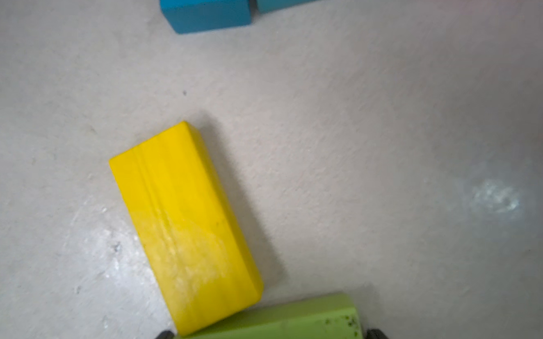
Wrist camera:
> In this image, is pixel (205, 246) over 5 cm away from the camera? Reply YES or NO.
YES
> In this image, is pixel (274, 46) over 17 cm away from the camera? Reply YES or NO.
NO
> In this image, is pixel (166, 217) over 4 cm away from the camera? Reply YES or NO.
YES
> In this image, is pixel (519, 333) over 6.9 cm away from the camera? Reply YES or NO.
YES
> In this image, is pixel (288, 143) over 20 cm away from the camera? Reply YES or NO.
NO
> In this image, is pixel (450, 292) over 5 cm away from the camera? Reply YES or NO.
YES
